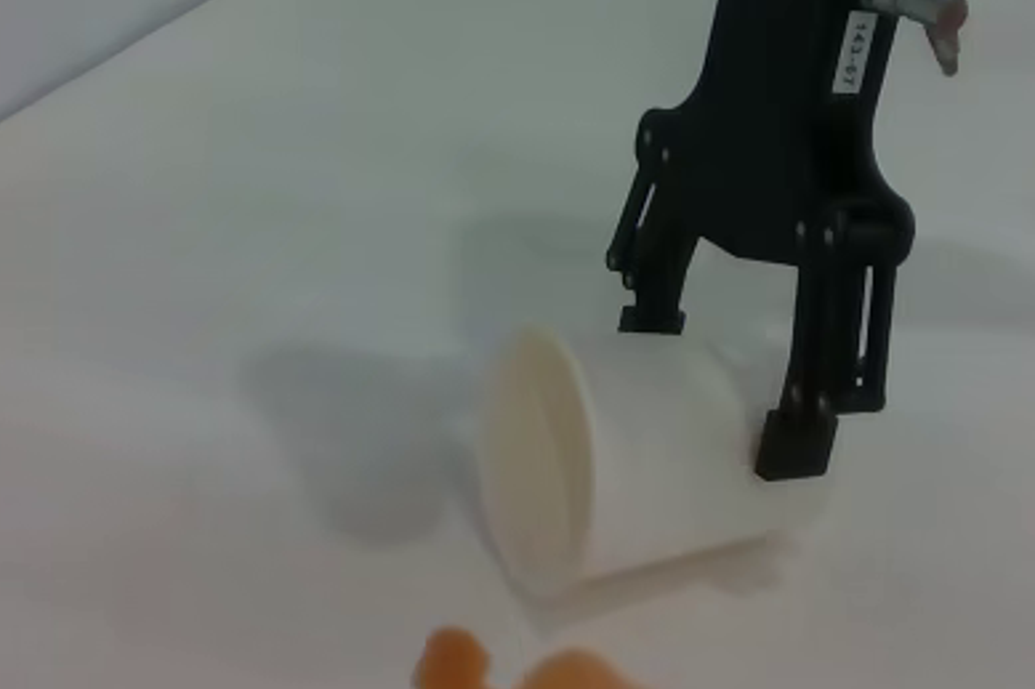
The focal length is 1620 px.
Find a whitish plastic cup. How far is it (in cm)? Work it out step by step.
Location: (613, 453)
Edge pixels: (608, 338), (670, 558)
Span in pixels = sqrt((670 - 608)**2 + (558 - 338)**2) = 229 px
Actual span ~ 5.9 cm
Distance = focal length * actual span / span in pixels = 1620 * 5.9 / 229 = 41.7 cm
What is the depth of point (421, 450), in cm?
49.0
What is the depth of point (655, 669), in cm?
41.4
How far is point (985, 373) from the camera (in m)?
0.543
